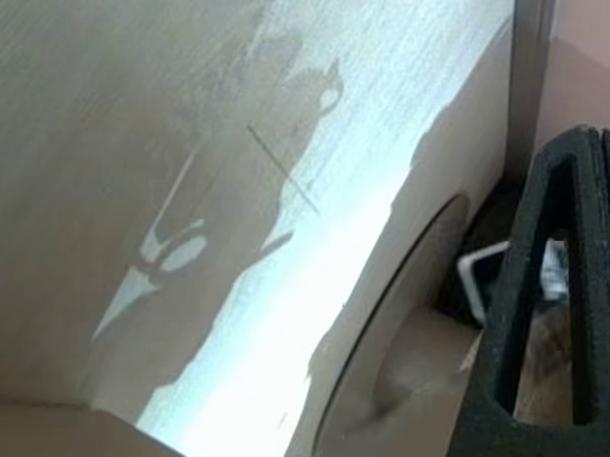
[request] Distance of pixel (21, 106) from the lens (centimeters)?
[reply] The depth is 35.1 centimeters.
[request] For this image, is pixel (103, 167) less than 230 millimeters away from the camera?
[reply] no
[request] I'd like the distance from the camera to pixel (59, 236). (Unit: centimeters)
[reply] Pixel (59, 236) sits about 41.2 centimeters away.
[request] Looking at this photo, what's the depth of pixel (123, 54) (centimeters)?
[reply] About 38.6 centimeters.
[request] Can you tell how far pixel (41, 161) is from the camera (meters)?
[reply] Approximately 0.377 meters.
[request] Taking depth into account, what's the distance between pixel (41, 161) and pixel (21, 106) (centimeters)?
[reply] I'd say 3.2 centimeters.
